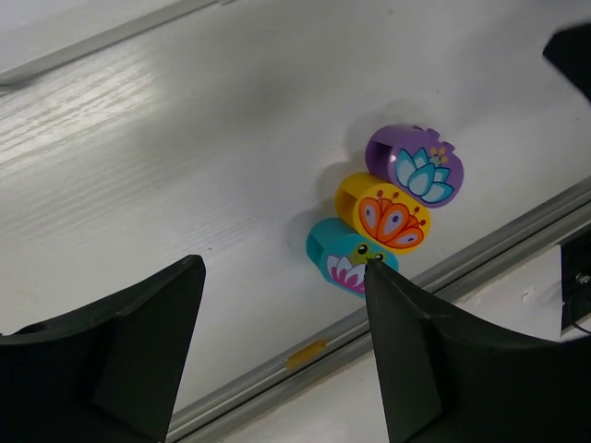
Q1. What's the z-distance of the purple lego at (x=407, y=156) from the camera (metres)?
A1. 0.225 m

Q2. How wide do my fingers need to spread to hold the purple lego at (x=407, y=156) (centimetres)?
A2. 4.2 cm

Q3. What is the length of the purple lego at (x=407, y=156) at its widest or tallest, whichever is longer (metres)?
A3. 0.068 m

